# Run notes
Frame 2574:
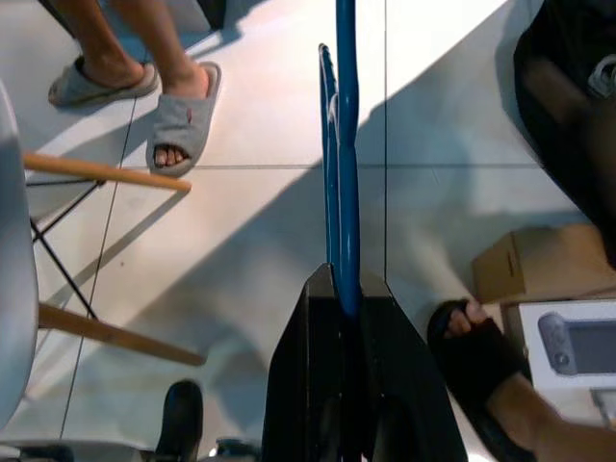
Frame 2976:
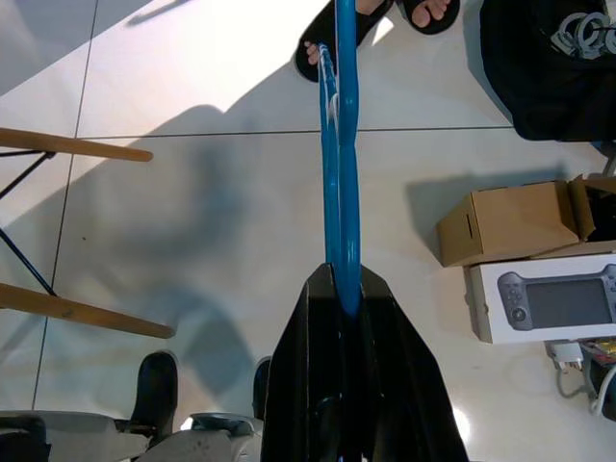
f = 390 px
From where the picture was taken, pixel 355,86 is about 7.5 cm away.
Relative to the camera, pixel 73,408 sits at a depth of 67.2 cm.
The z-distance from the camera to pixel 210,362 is 66.4 cm.
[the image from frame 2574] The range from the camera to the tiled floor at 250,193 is 77.2 cm.
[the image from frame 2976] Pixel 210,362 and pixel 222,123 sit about 44.6 cm from each other.
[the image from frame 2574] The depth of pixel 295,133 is 80.2 cm.
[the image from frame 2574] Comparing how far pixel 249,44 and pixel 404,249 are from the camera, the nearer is pixel 404,249.
